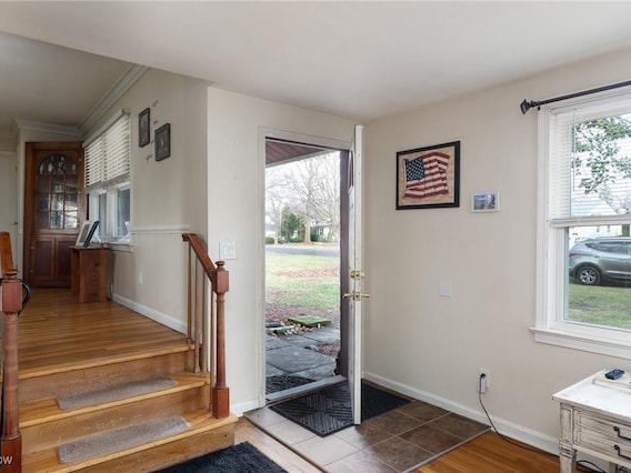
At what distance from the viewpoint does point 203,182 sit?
3.05m

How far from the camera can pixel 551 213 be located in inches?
105

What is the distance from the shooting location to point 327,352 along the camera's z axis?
15.6 feet

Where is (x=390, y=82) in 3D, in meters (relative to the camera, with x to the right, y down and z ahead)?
(0.51, -1.04, 2.88)

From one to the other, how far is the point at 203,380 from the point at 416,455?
4.65 feet

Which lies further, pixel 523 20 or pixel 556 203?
pixel 556 203

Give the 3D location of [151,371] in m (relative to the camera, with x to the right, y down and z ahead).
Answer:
(-1.11, 0.91, 2.85)

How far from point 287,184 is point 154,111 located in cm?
424

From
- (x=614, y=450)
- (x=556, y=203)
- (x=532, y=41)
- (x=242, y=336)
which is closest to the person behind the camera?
(x=614, y=450)

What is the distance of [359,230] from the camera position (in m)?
2.94

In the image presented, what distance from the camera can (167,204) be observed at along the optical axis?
12.0ft

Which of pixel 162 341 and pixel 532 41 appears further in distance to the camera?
pixel 162 341

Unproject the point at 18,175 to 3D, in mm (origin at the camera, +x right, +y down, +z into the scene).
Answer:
(-4464, -909, 6285)

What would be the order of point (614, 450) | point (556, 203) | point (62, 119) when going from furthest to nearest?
point (62, 119) → point (556, 203) → point (614, 450)

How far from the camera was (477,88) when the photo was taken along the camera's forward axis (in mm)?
2978

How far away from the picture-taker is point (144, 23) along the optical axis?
2.00 m

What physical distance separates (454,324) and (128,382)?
91.3 inches

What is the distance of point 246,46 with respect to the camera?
7.49ft

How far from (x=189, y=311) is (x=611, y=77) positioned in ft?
9.92

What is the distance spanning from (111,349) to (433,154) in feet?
9.04

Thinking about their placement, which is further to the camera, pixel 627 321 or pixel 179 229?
pixel 179 229

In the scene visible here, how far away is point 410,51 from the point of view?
7.78ft

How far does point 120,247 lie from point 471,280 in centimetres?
366
